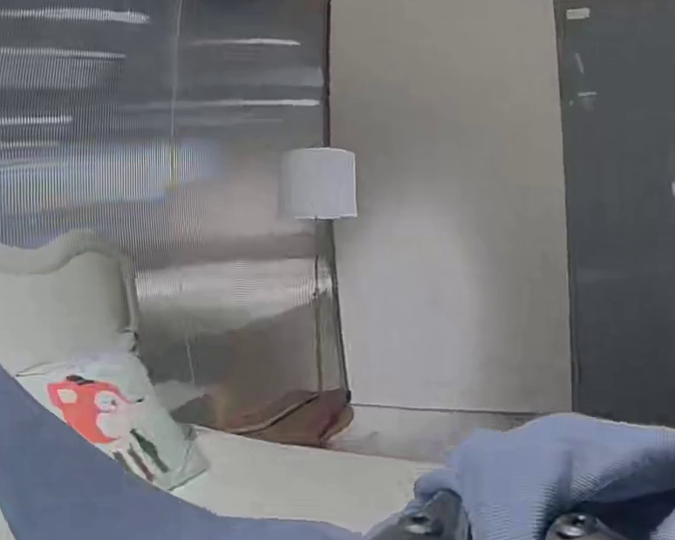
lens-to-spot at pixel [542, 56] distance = 233 centimeters
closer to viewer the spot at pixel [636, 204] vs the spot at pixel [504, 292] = the spot at pixel [636, 204]
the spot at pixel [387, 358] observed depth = 293 centimeters
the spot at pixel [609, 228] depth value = 223 centimeters
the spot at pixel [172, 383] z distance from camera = 192 centimeters
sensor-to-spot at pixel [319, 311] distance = 284 centimeters
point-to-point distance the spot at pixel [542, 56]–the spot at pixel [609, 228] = 101 centimeters
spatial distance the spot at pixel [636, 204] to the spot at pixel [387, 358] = 167 centimeters
